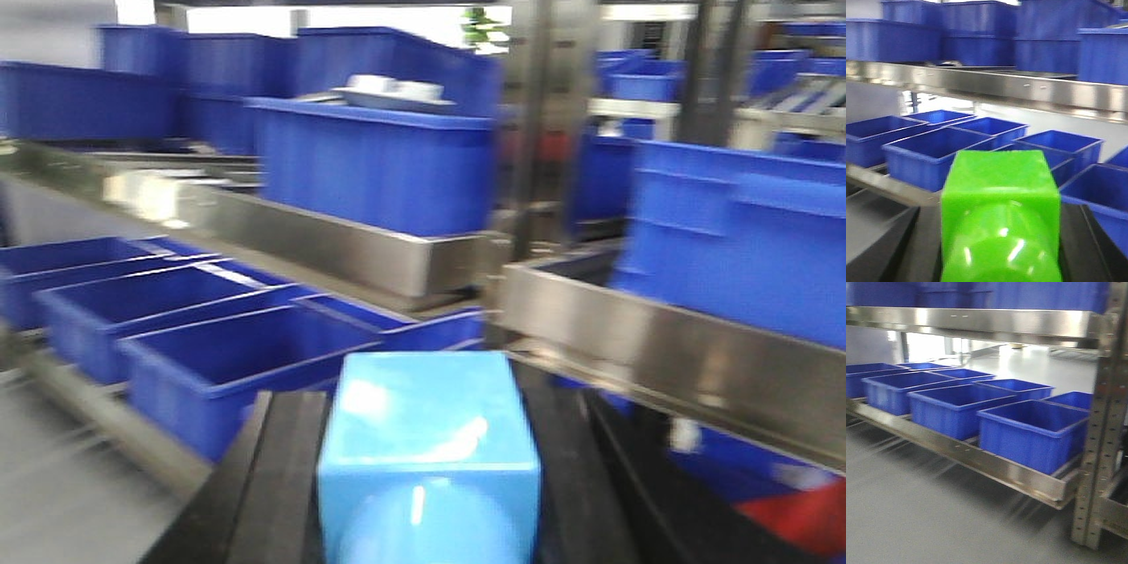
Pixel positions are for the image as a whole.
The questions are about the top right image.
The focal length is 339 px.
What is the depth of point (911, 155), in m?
1.58
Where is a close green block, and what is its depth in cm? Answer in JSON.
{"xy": [1001, 236], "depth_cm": 8.2}
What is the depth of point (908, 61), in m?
1.67
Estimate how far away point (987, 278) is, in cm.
7.8
